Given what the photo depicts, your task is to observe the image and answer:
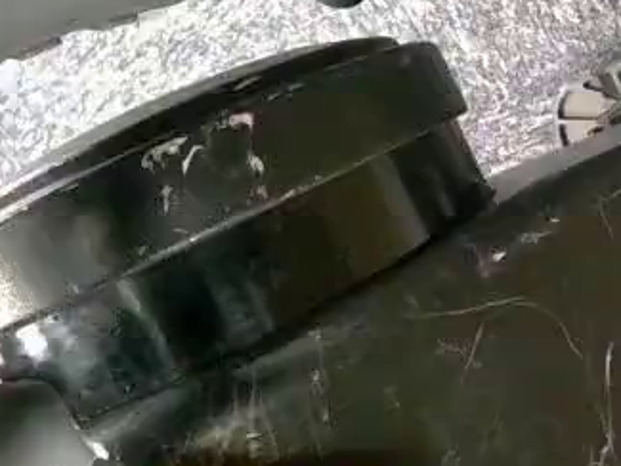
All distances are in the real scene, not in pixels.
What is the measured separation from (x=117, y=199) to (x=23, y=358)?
2.6 cm

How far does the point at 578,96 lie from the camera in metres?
0.377

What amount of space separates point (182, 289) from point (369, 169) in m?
0.028

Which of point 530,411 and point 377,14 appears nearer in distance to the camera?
point 530,411

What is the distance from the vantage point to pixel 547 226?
0.114 m

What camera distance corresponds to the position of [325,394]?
0.104 metres

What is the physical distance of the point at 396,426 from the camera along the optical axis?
0.345 ft

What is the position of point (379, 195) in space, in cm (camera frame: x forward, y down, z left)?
(11.2, -0.5, -1.0)

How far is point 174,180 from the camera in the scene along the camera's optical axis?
0.346 feet

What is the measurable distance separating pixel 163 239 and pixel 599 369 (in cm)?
6.1

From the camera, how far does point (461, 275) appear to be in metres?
0.109

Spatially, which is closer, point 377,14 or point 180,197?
point 180,197

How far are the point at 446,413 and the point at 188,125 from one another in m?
0.049

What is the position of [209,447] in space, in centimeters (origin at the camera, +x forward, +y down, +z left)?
(10.4, 2.5, 1.1)

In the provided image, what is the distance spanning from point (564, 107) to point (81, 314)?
0.321m

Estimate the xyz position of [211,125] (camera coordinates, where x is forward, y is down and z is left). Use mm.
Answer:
(105, -13, 12)

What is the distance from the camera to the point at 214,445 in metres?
0.104

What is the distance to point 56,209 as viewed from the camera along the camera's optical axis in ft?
0.359

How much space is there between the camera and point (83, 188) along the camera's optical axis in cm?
10.8
